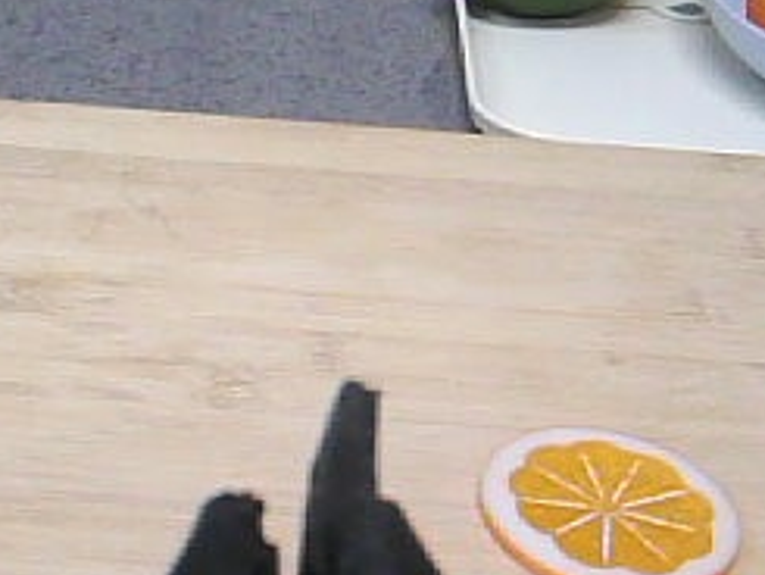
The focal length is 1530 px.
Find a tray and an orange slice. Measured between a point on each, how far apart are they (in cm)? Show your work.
Tray: pixel (622, 76), depth ≈ 60.6 cm
Orange slice: pixel (604, 514), depth ≈ 34.3 cm
Gap in the image plane ≈ 14.1 cm
Depth gap = 60.6 - 34.3 = 26.3 cm
Distance = √(gap in the image plane² + depth gap²) = √(14.1² + 26.3²) = 29.8 cm
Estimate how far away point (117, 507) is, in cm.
34.0
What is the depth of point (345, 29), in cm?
63.1
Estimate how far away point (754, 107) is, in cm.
58.8
